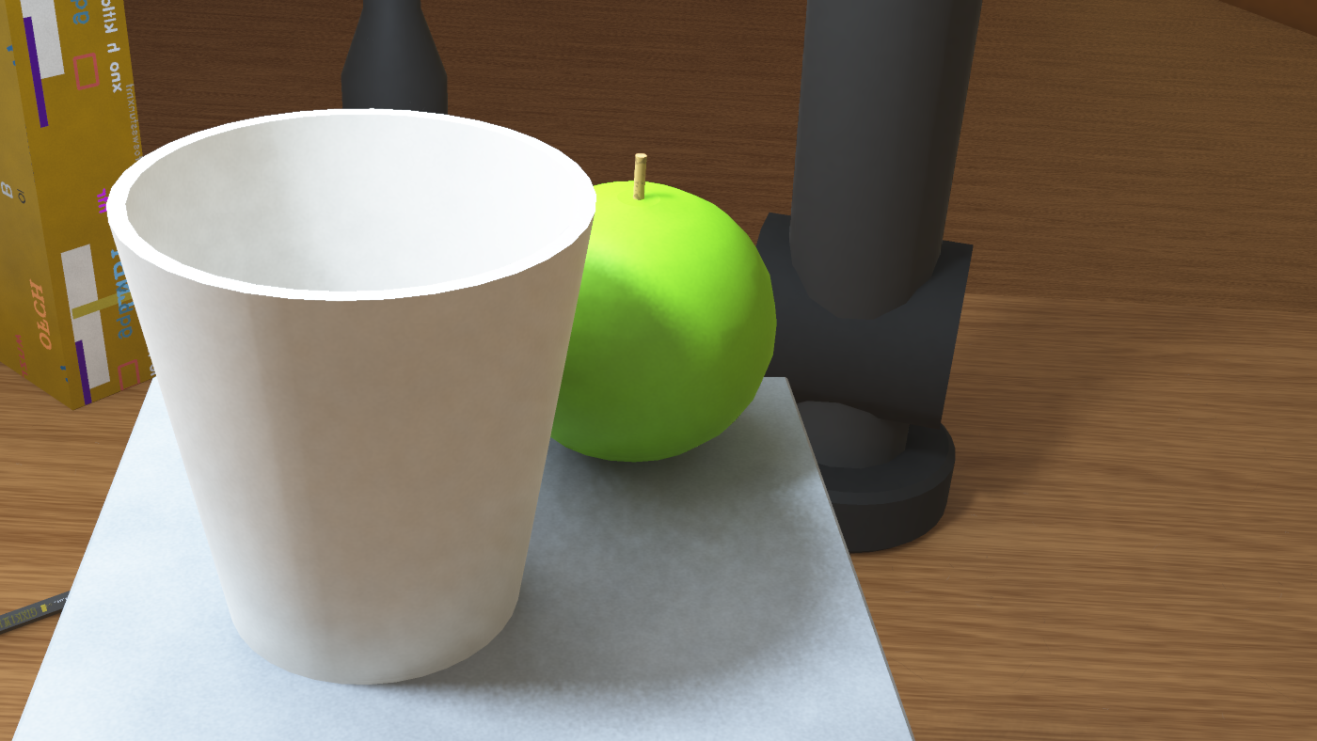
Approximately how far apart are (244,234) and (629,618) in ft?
0.36

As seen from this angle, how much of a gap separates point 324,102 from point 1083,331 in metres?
2.26

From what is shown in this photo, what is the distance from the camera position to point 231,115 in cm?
281.0

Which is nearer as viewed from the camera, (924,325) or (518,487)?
(518,487)

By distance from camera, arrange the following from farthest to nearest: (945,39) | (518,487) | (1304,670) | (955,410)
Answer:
1. (955,410)
2. (1304,670)
3. (945,39)
4. (518,487)

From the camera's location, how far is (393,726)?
26.5 cm

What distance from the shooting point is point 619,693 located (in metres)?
0.28

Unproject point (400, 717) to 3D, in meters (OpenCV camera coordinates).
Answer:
(-0.048, 0.064, 0.267)

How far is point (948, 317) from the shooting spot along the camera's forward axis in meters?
0.64

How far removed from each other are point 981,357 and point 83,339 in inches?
19.88

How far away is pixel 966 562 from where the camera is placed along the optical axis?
691 millimetres

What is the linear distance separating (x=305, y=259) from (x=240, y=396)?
0.07m

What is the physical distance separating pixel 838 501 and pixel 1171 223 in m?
2.15

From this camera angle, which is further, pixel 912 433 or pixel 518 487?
pixel 912 433

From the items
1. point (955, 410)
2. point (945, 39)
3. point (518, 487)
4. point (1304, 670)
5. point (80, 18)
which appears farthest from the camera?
point (955, 410)

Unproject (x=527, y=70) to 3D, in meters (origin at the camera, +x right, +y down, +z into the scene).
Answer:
(-0.284, -0.649, 3.144)

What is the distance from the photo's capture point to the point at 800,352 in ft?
2.15

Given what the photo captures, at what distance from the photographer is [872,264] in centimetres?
62.4

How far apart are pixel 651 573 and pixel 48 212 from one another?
50.8cm

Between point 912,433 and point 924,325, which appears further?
point 912,433

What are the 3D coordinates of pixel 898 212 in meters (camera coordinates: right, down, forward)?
(0.100, -0.066, 0.606)

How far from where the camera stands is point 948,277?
64.7 cm

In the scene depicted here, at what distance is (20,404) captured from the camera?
2.496 ft
